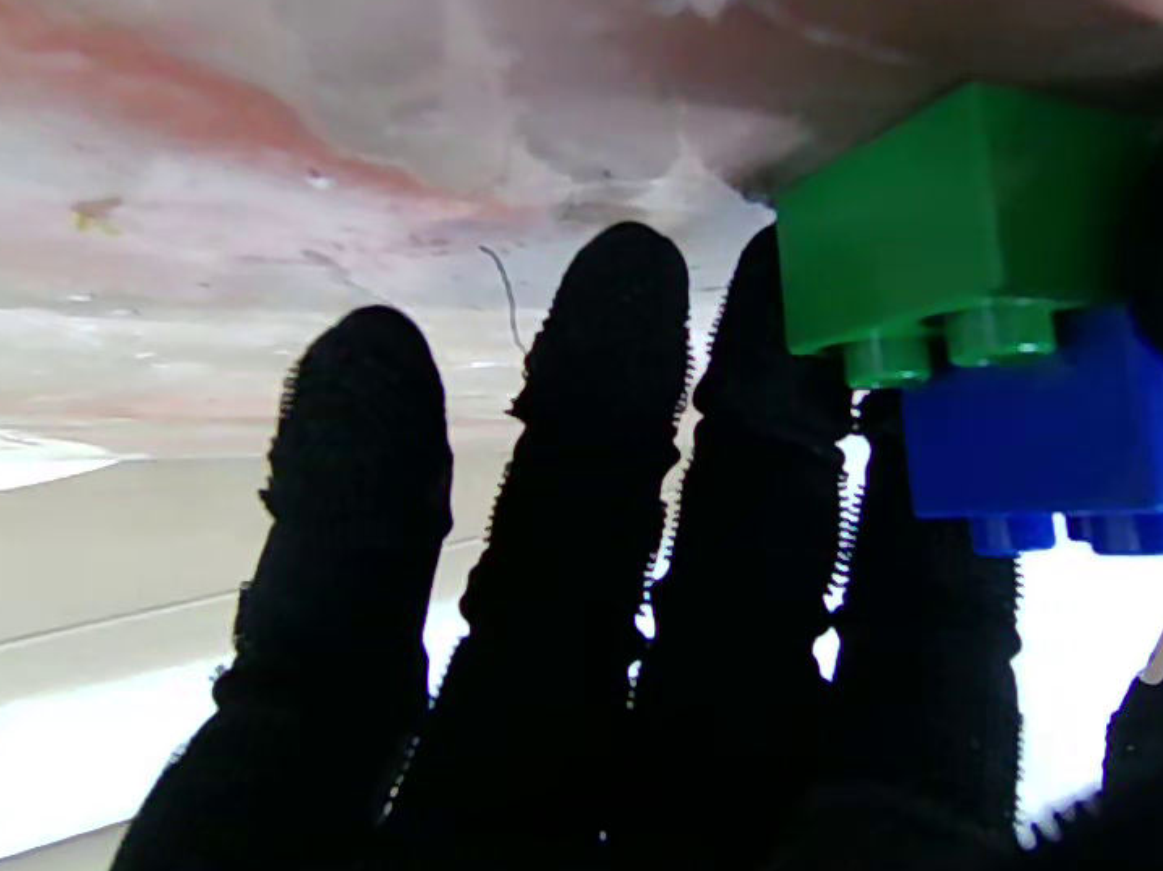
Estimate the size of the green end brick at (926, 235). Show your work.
Actual size: about 3.4 cm
Edge pixels: (781, 248), (1113, 220)
Size in the image = sqrt((1113 - 781)^2 + (248 - 220)^2) = 333 px
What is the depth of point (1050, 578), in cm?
66.4
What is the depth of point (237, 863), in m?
0.086
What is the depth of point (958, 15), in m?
0.069
